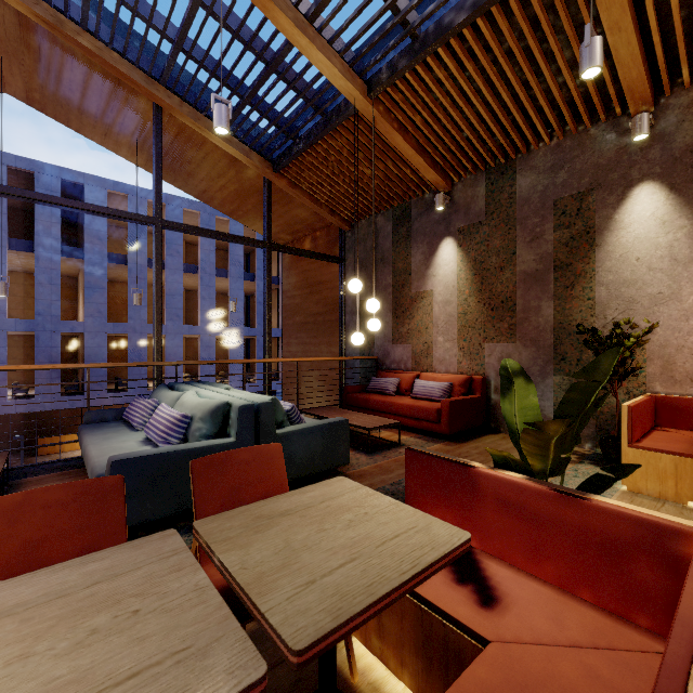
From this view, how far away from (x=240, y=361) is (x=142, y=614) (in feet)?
16.0

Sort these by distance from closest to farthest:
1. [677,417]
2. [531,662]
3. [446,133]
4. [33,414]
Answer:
1. [531,662]
2. [677,417]
3. [446,133]
4. [33,414]

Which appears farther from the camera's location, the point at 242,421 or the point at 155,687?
the point at 242,421

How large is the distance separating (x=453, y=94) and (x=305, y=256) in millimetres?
4093

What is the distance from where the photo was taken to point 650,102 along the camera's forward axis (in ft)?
13.0

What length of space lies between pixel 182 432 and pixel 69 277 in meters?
27.7

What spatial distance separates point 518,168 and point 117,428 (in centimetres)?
636

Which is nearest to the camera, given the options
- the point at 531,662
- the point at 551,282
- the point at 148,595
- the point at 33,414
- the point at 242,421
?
the point at 148,595

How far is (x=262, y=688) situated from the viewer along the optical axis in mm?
610

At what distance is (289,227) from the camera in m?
9.34

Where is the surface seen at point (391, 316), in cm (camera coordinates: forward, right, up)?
(716, 93, 61)

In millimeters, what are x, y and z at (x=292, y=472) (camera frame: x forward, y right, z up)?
(3209, -496, -1168)

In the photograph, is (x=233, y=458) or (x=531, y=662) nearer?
(x=531, y=662)

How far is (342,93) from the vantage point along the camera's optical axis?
15.5 feet

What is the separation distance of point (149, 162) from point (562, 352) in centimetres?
910

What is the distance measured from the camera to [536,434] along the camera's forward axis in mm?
1405

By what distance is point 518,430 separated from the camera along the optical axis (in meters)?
1.71

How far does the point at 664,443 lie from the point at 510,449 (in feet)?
5.23

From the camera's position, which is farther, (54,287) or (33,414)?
(33,414)

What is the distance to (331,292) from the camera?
342 inches

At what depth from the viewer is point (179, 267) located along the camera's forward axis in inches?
856

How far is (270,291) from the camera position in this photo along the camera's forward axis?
7.00m

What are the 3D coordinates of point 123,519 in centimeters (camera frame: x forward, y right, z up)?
(129, -83, -64)
